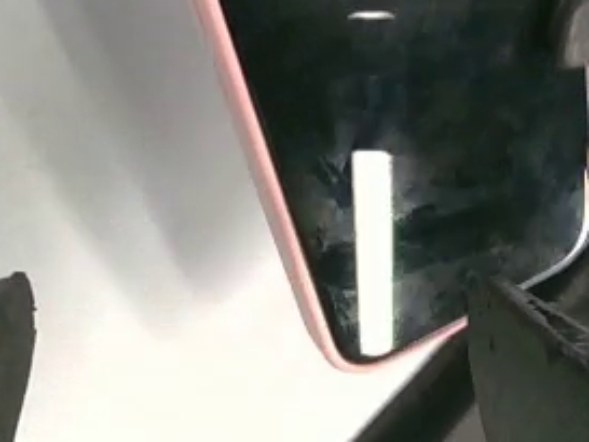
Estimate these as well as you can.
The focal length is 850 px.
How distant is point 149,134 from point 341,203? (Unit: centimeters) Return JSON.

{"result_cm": 6.0}

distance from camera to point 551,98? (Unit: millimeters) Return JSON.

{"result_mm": 177}

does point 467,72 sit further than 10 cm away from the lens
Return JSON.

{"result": true}

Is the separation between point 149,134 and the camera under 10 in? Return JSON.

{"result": true}

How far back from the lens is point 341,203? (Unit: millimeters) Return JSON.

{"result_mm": 164}

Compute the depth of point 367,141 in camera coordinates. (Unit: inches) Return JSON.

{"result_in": 6.3}

